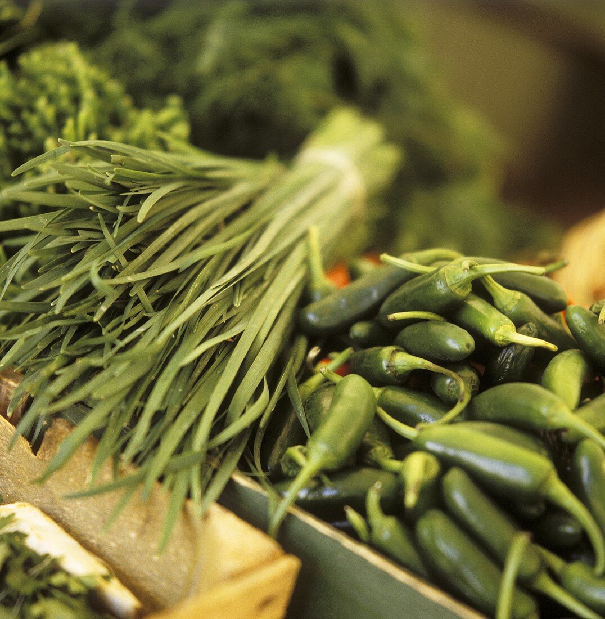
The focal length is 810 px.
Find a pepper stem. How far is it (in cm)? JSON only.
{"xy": [293, 494], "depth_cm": 35.7}
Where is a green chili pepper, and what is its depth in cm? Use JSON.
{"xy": [441, 287], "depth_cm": 41.4}
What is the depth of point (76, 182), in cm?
43.3
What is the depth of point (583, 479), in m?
0.354
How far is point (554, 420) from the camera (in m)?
0.361
